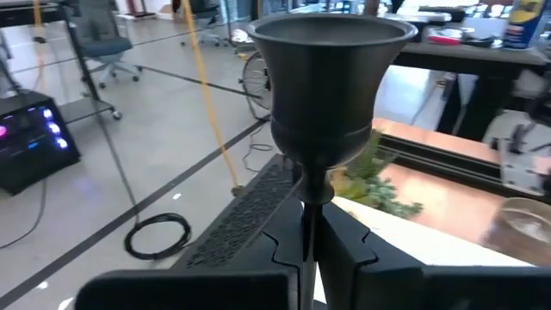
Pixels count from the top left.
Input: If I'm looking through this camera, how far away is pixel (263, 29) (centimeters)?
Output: About 8.3 cm from the camera.
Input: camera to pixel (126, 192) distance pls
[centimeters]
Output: Pixel (126, 192) sits about 179.4 cm away.
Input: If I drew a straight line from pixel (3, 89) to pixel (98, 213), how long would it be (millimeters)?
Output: They're about 1682 mm apart.
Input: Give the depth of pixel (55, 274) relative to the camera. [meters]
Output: The depth is 1.320 m.
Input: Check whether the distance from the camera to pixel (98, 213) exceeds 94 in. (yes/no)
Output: no
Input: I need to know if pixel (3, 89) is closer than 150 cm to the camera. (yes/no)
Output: no
